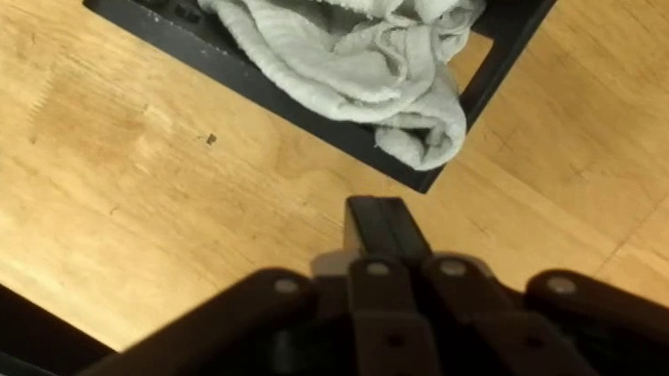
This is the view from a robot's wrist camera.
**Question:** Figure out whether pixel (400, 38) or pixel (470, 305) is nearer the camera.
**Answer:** pixel (470, 305)

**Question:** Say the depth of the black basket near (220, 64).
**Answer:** 21.7 centimetres

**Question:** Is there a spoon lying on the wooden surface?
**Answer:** No, there isn't.

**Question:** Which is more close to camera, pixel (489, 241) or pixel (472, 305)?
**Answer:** pixel (472, 305)

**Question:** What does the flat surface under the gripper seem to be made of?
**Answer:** It seems to be made of light-coloured wood.

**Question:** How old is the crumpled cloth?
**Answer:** The photo can't show how old the cloth is.

